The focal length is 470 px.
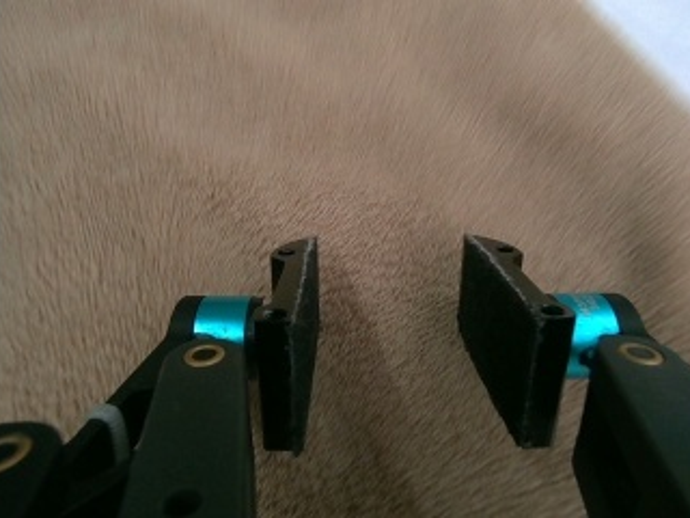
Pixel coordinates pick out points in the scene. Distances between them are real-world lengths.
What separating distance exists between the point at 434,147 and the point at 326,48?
0.06 metres

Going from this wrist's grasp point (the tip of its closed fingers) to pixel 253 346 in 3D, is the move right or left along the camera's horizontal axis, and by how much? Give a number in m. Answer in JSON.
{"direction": "left", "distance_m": 0.023}

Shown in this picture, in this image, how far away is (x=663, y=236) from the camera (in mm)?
136

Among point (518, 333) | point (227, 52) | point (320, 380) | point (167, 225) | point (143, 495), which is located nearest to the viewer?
point (143, 495)

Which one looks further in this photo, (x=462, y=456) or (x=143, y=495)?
(x=462, y=456)

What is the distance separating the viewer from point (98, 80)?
18.8 cm

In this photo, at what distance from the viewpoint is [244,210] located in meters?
0.15

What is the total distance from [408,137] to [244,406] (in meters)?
0.12

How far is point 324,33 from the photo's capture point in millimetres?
188

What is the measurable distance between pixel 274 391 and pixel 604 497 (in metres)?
0.05

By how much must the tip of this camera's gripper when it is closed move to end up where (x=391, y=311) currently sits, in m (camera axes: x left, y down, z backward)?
(-0.005, 0.009, -0.021)

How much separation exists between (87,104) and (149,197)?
58 millimetres

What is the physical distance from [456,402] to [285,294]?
6.2 centimetres

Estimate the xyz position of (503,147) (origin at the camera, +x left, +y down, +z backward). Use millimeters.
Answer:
(-53, -37, -155)

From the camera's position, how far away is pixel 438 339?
0.12 m

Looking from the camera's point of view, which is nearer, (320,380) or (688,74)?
(320,380)

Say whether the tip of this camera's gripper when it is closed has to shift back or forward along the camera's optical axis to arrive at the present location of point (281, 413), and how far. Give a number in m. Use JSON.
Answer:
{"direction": "back", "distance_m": 0.036}

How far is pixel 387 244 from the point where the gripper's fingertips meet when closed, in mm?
33

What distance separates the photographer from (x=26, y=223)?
0.16 metres

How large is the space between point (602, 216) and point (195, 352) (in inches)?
4.93

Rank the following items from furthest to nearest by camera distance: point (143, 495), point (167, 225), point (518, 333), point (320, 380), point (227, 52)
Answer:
point (227, 52), point (167, 225), point (320, 380), point (518, 333), point (143, 495)

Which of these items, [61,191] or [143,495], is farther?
[61,191]

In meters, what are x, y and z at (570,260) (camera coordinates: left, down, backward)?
(-0.058, 0.000, -0.120)

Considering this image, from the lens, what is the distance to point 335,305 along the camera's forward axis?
0.13 m

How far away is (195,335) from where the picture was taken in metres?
0.08

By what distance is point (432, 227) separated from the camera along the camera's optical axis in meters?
0.14

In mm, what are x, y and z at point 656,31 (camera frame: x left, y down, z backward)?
(-114, -83, -171)
